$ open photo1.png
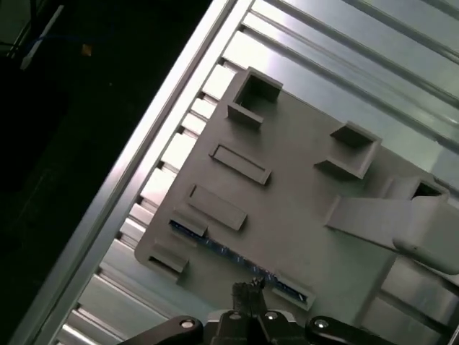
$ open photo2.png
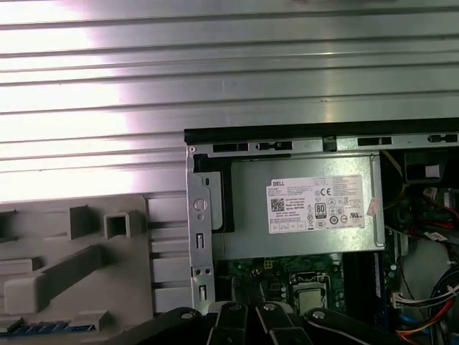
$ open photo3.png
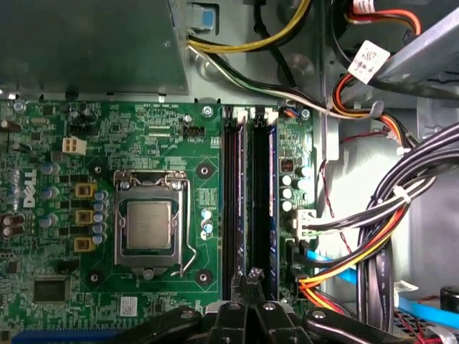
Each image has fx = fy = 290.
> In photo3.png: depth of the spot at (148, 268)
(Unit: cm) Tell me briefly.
It's roughly 19.5 centimeters from the lens.
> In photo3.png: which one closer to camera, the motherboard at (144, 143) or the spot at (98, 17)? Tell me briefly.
The spot at (98, 17), it seems.
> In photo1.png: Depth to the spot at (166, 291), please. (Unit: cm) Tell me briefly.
About 27.1 centimeters from the camera.
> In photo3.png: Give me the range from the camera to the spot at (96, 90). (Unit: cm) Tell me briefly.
About 20.4 centimeters from the camera.
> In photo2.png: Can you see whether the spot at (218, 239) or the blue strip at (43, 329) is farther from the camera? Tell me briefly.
The blue strip at (43, 329) is more distant.
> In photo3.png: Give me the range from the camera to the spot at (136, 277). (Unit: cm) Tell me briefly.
19.7 centimeters from the camera.
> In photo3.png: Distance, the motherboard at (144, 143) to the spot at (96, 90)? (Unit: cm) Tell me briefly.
It's about 5.3 centimeters.
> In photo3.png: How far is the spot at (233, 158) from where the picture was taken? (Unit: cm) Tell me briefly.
The camera is 20.4 centimeters from the spot at (233, 158).
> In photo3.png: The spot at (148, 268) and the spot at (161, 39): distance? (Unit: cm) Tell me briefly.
Straight line: 14.4 centimeters.
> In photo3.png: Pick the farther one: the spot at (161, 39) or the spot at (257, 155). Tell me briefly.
I think the spot at (257, 155).
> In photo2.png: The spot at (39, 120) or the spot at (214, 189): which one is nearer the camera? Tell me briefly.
The spot at (214, 189).
